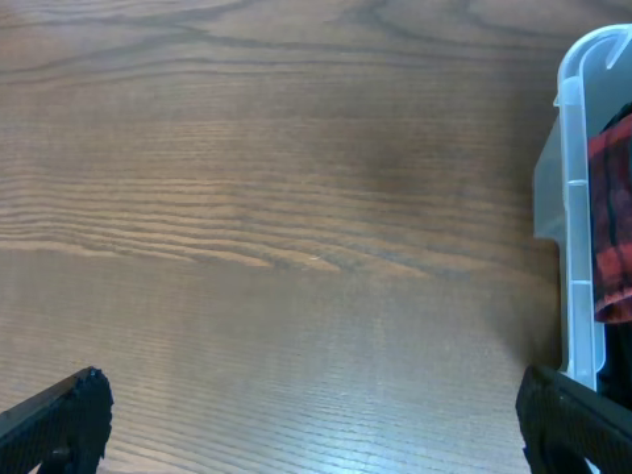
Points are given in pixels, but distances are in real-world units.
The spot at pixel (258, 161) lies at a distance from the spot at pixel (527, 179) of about 23.6 centimeters.
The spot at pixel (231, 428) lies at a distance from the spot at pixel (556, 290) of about 28.5 centimeters.
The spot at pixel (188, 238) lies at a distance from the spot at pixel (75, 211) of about 14.2 centimeters.
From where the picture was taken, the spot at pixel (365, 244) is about 36.9 centimeters away.
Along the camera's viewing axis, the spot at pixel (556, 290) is 32.9 centimeters out.
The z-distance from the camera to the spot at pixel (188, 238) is 40.8 centimeters.
